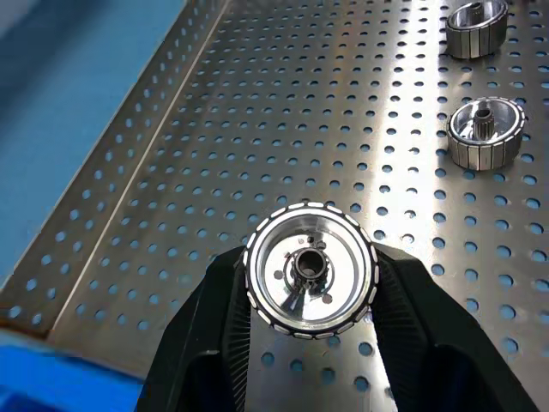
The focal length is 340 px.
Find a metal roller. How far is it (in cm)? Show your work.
Pixel: (477, 26)
Opposite edges: (446, 29), (505, 29)
Span in the image = 505 - 446 = 59 px
Real span ≈ 3.8 cm
Distance from the camera = focal length * real span / span in the image = 340 * 3.8 / 59 = 21.9 cm
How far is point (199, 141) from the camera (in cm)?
27.1
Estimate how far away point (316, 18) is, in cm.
31.9
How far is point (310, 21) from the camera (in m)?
0.318
